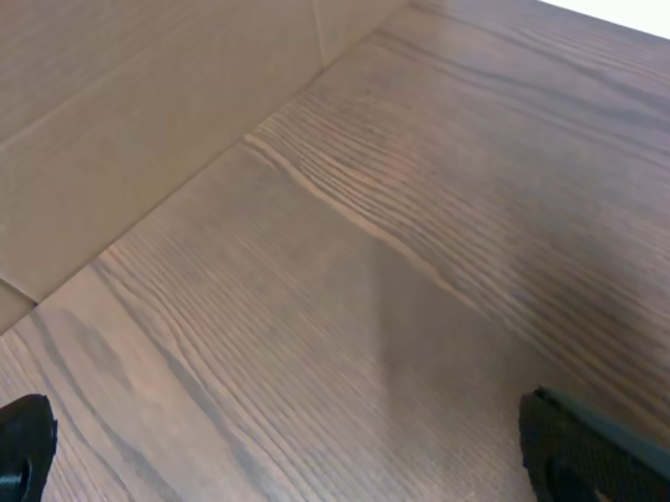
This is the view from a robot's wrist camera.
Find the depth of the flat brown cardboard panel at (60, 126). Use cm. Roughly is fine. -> The flat brown cardboard panel at (60, 126) is at a depth of 33cm.
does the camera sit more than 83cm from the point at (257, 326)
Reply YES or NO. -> NO
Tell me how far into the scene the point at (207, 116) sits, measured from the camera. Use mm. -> The point at (207, 116) sits 427mm from the camera.
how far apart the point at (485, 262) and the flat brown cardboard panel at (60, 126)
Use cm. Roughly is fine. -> The 3D distance between the point at (485, 262) and the flat brown cardboard panel at (60, 126) comes to 34cm.
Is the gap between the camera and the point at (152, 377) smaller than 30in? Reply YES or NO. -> YES
